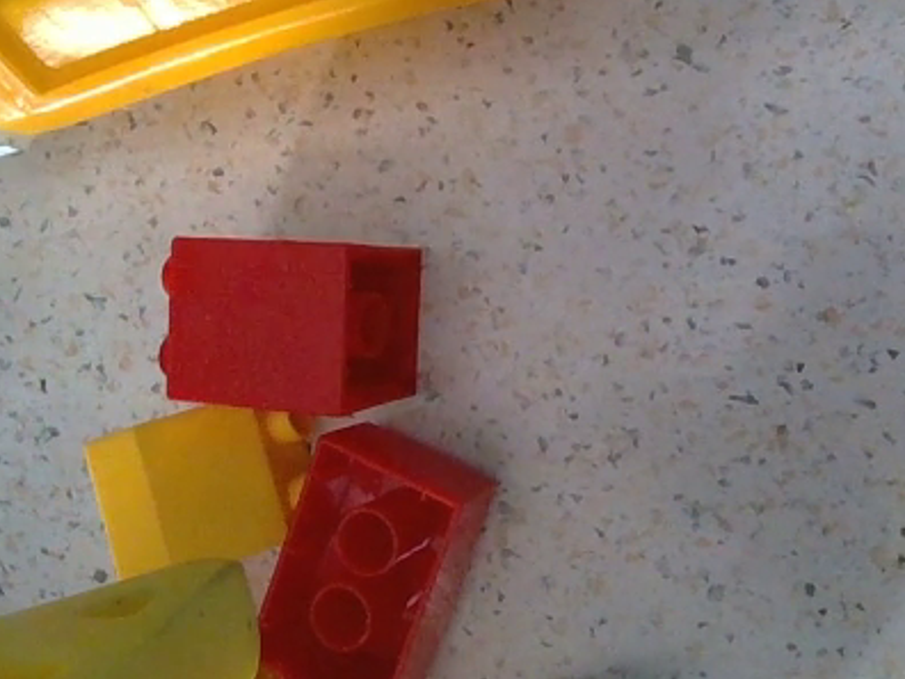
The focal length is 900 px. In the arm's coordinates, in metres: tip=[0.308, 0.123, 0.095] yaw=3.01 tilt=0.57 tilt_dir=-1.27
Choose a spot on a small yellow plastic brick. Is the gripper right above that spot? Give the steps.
Small yellow plastic brick: pixel (183, 490)
Spot straight below the gripper: (699, 471)
Error right in the image ~ -0.097 m
Error up in the image ~ -0.003 m
Image right, in the arm's axes = (cos(yaw), sin(yaw)) = (cos(3.01), sin(3.01)) = (-0.991, 0.131)
Image up, in the arm's axes = (-sin(yaw), cos(yaw)) = (-0.131, -0.991)
Move = error right * image right + error up * image up = -0.097 * (-0.991, 0.131) + (-0.003) * (-0.131, -0.991) = (0.097, -0.010) m
Target = tip + move = (0.308, 0.123) + (0.097, -0.010) = (0.405, 0.113) m
Length of the move = sqrt(0.097**2 + (-0.010)**2) = 0.098 m
Lined up (within 0.02 m)? 0.098 >= 0.02, so no
